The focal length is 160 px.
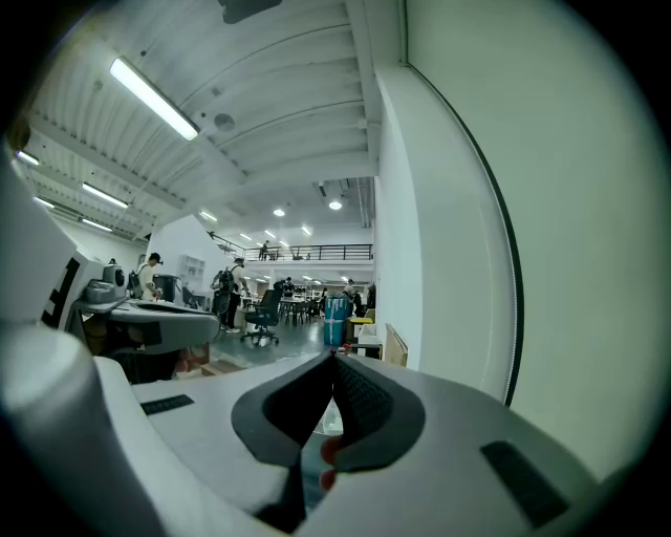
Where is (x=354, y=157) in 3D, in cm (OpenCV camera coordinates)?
(24.0, -145.4, 178.8)

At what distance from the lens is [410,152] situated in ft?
1.18

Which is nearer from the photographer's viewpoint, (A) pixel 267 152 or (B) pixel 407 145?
(B) pixel 407 145

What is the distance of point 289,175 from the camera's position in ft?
6.39

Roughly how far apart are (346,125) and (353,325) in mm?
2861

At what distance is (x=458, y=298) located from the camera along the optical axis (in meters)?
0.27

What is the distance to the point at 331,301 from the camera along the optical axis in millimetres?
3004

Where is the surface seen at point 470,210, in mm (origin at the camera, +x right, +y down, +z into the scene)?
(319, -142, 296)

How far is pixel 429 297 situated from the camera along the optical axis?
0.28 meters

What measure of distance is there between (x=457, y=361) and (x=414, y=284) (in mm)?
193

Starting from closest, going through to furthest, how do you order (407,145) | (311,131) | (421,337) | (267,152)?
1. (421,337)
2. (407,145)
3. (311,131)
4. (267,152)

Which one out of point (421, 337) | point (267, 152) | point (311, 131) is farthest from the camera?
point (267, 152)

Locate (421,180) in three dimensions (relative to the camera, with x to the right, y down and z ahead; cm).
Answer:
(21.4, -22.2, 33.6)

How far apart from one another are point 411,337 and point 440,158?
0.49 meters

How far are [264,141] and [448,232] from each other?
7.374 ft

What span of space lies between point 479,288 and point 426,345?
16.5cm

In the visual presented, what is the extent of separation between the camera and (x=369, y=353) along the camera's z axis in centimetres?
50.8

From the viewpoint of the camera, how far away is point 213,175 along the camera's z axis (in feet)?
6.21

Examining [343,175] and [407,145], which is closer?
[407,145]

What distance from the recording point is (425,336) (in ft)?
0.89

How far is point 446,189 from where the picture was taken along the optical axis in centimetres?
31.8

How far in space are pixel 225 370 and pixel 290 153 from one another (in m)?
2.82

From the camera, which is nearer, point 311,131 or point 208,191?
point 311,131
